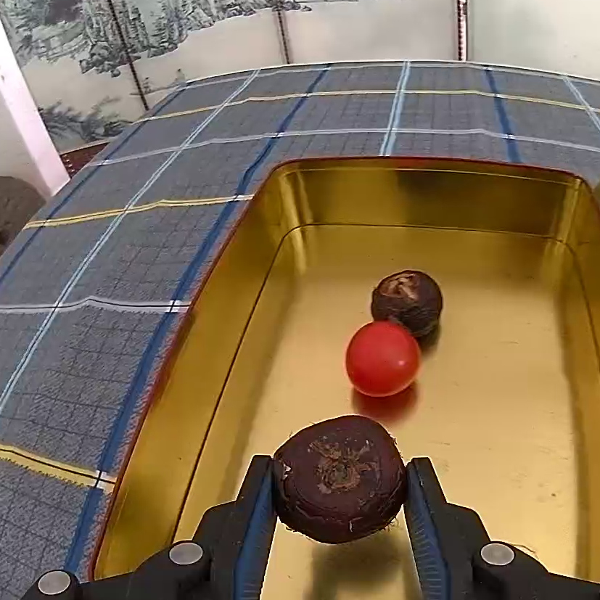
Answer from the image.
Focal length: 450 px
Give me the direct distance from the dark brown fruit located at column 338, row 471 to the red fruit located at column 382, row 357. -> 7.6 cm.
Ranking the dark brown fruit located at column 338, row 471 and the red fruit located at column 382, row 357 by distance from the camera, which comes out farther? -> The red fruit.
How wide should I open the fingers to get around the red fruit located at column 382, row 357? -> 3.0 cm.
